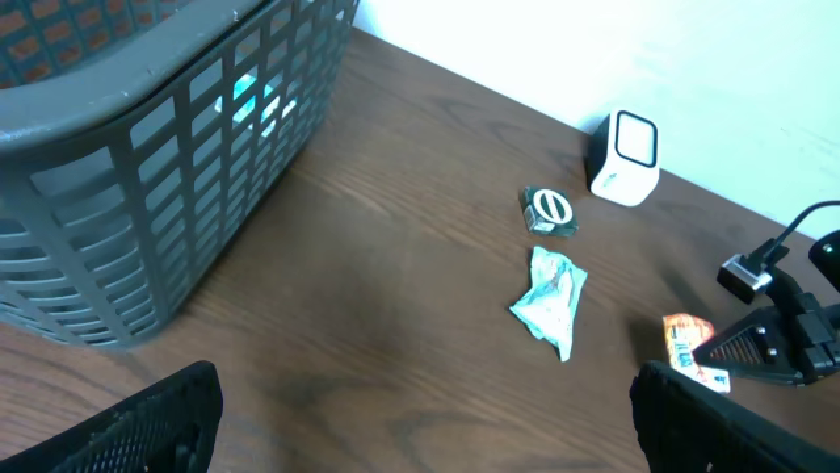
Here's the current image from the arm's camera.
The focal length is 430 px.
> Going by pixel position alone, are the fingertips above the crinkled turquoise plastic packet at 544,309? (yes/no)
No.
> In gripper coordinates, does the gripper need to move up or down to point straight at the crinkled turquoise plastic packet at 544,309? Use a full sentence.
In the gripper frame, pointing straight at the crinkled turquoise plastic packet at 544,309 requires the gripper to move down.
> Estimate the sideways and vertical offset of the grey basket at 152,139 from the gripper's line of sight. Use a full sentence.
The horizontal and vertical correction to target the grey basket at 152,139 is 11.4 cm to the left and 3.0 cm up.
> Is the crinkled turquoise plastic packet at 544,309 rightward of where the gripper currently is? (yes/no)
yes
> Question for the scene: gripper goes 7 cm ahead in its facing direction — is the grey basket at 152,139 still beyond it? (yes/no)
yes
